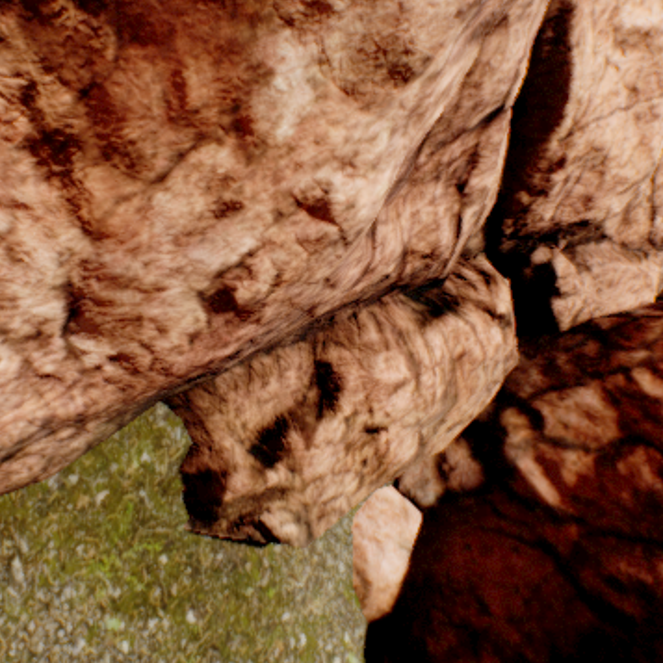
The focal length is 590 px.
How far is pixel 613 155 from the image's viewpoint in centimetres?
493

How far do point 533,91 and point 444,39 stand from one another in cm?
231

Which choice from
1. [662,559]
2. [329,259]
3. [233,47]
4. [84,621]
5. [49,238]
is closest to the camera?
[233,47]

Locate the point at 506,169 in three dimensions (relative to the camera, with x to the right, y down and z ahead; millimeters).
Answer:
(1352, -1293, 4773)

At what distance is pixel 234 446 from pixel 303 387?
613 millimetres

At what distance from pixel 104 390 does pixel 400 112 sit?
7.02ft

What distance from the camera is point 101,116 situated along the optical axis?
2240 millimetres

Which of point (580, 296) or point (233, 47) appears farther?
point (580, 296)

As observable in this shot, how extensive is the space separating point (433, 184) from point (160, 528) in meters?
2.83

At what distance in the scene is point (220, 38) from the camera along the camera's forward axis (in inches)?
81.7

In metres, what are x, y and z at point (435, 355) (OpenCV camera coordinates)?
(0.75, 0.16, 4.61)

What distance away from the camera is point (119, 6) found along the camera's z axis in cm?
197

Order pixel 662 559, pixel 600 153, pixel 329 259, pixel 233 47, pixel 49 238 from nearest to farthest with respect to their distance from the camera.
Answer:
pixel 233 47 → pixel 49 238 → pixel 329 259 → pixel 662 559 → pixel 600 153

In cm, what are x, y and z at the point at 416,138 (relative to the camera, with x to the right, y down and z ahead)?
(41, -97, 294)

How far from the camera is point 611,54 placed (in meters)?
4.45

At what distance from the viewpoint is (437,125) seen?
347cm

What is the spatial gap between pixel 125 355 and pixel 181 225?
0.93 metres

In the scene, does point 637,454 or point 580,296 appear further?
point 580,296

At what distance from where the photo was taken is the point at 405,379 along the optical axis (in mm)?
4408

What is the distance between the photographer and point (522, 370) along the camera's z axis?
564 centimetres

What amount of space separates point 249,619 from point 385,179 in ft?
9.99

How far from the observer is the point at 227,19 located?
2025 mm

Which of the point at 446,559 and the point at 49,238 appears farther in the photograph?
the point at 446,559
